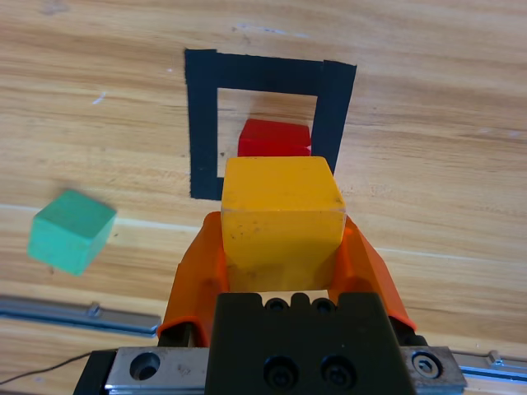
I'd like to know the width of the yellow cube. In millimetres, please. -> 43 mm wide.
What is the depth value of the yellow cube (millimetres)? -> It's roughly 108 mm from the lens.
